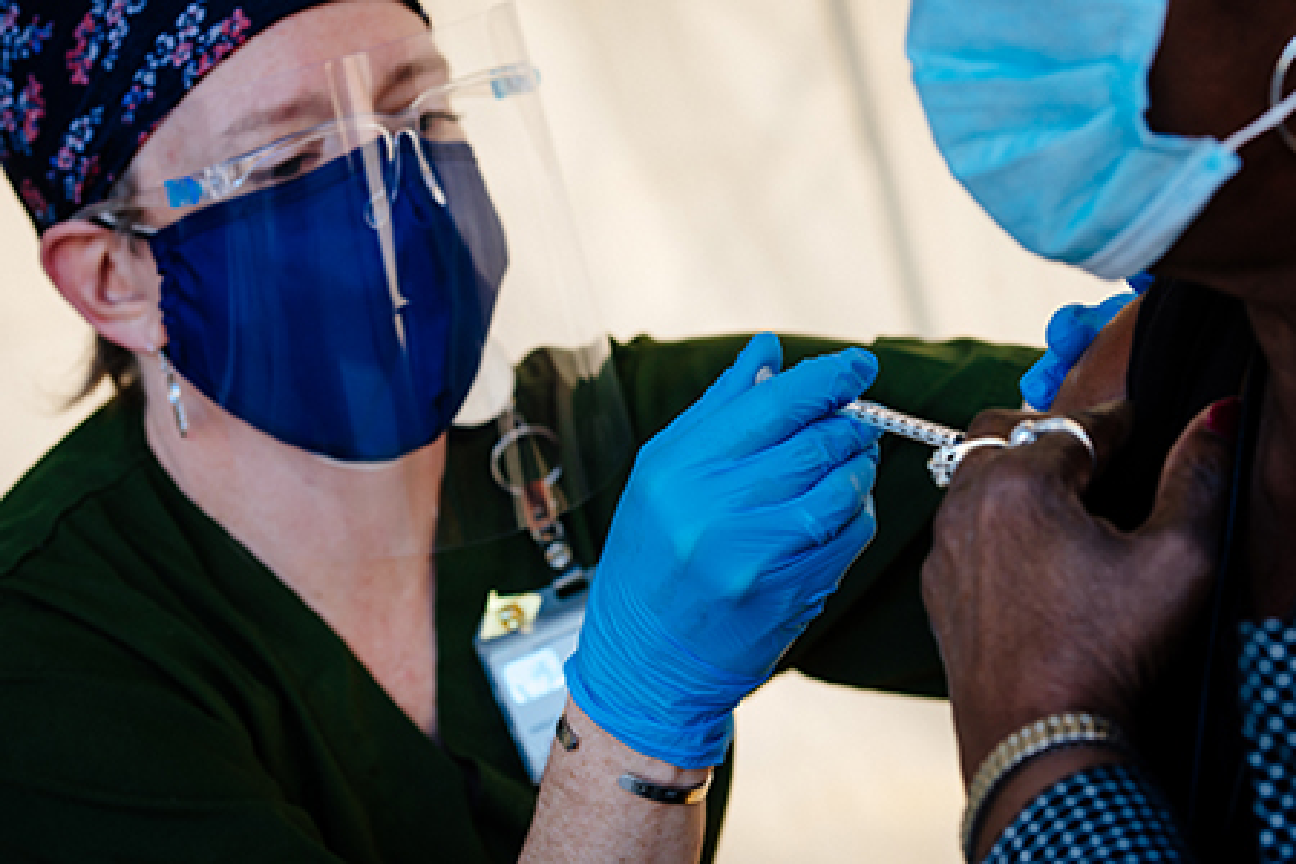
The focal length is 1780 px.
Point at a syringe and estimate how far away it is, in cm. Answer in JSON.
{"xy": [905, 430], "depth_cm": 59.1}
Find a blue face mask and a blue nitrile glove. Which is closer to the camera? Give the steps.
Blue face mask: pixel (338, 303), depth ≈ 72.6 cm
Blue nitrile glove: pixel (724, 554), depth ≈ 60.1 cm
Compare the depths: 60.1 < 72.6
Answer: blue nitrile glove
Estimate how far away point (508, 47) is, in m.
0.753
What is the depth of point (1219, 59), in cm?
46.9
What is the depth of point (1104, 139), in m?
0.479
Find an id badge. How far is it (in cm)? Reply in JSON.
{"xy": [531, 660], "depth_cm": 77.9}
